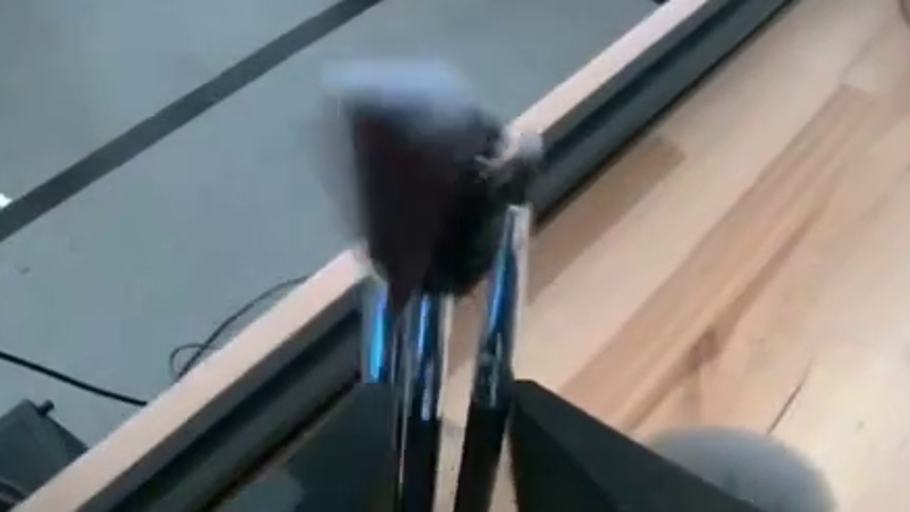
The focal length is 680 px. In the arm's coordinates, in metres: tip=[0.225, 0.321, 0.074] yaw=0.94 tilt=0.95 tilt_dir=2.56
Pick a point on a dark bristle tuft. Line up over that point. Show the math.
Dark bristle tuft: at (415, 180)
Spot straight below the gripper: (455, 414)
Error right in the picture ≈ -0.004 m
Error up in the picture ≈ 0.016 m
Picture right, in the arm's axes = (cos(yaw), sin(yaw)) = (cos(0.94), sin(0.94)) = (0.590, 0.808)
Picture up, in the arm's axes = (-sin(yaw), cos(yaw)) = (-0.808, 0.590)
Move = error right × picture right + error up × picture up = -0.004 × (0.590, 0.808) + 0.016 × (-0.808, 0.590) = (-0.015, 0.006) m
New position = tip + move = (0.225, 0.321) + (-0.015, 0.006) = (0.210, 0.327) m
Distance to move = √((-0.015)² + 0.006²) = 0.016 m
Lined up already (within 0.02 m)? 0.016 < 0.02, so yes
